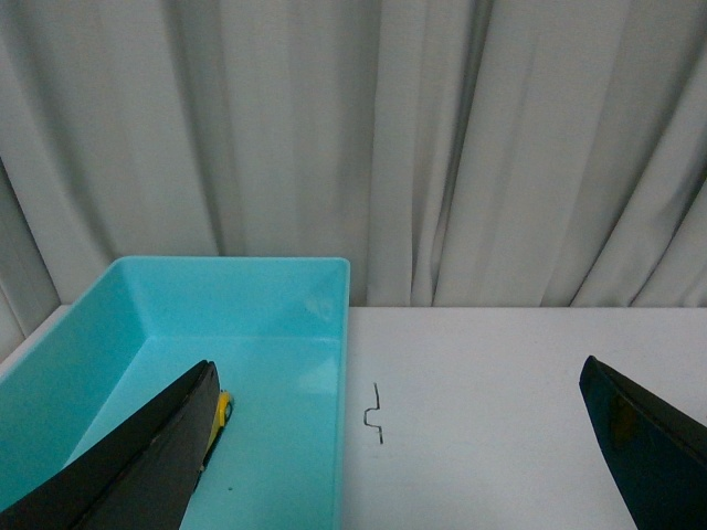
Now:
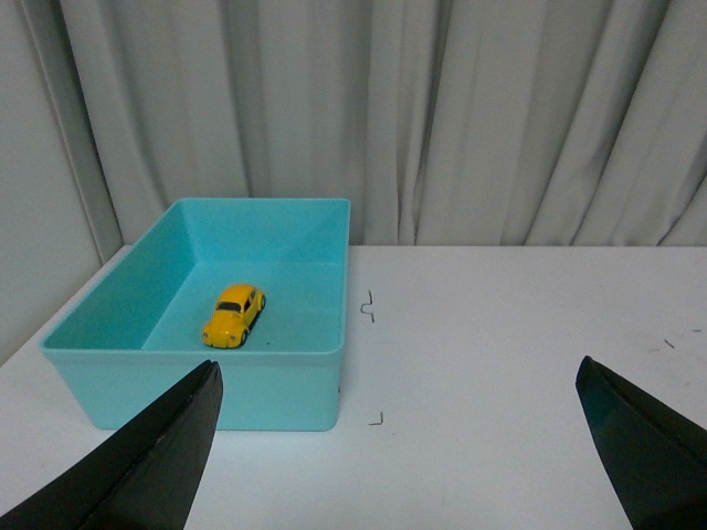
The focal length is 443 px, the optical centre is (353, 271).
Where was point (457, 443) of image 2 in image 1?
[457, 439]
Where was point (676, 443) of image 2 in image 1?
on the gripper
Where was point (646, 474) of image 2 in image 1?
on the gripper
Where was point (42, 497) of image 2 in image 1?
on the gripper
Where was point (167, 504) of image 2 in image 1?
on the gripper
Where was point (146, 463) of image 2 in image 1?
on the gripper
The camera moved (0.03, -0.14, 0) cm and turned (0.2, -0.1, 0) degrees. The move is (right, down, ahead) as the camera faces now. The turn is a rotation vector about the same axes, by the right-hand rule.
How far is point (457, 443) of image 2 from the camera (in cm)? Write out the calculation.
Match in image 1: (457, 439)
Lens distortion: small
Without the rotation = (457, 439) rotated by (-0.2, 0.1, 0) degrees = (458, 441)
Parallax in y = 441 − 443 = -2 px, too small to triangulate
Depth ≈ 38.7 cm
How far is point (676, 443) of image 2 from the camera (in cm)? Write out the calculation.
Match in image 1: it moves with the camera, so can't triangulate
Depth ≈ 7.4 cm
